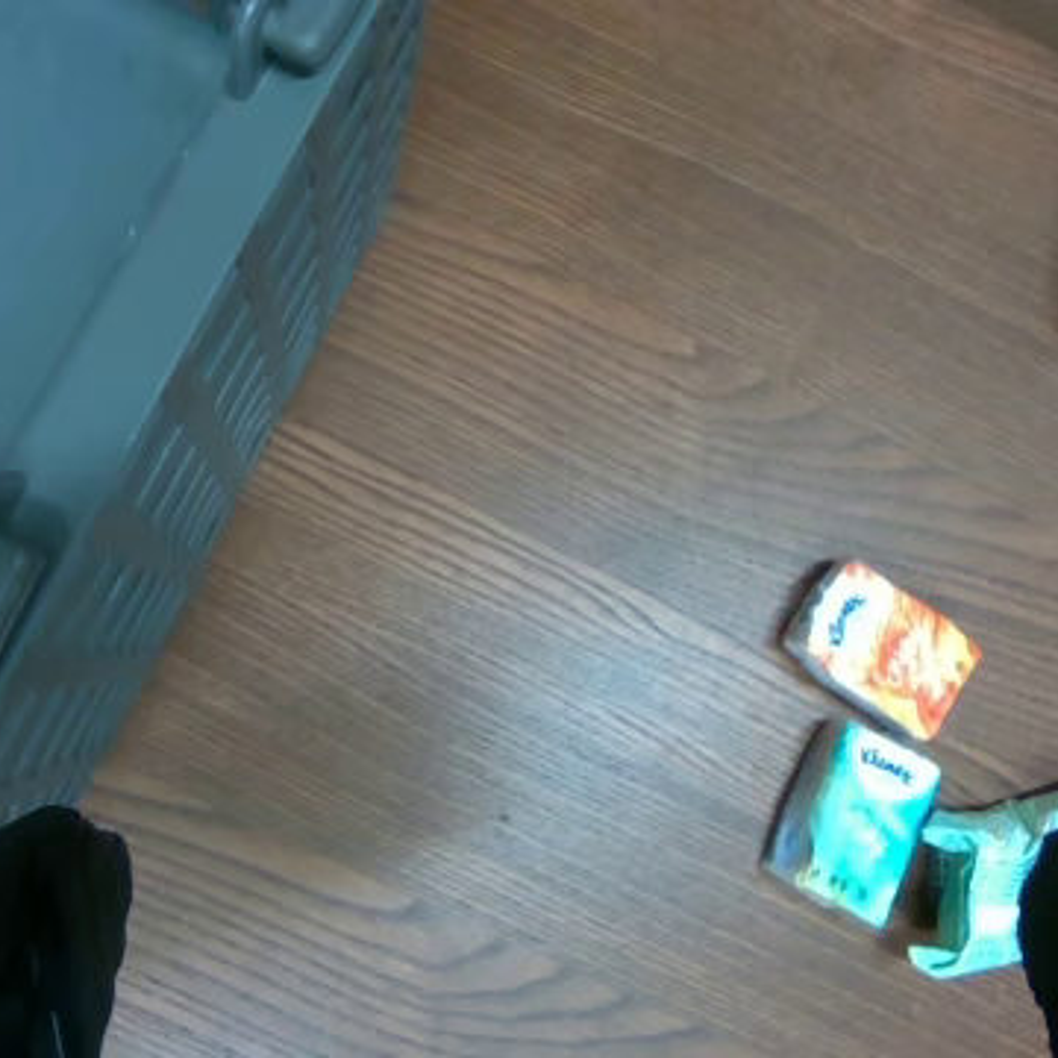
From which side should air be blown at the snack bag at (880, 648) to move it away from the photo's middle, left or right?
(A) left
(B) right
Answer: (A) left
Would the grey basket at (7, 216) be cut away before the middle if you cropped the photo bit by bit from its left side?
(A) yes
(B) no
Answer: (A) yes
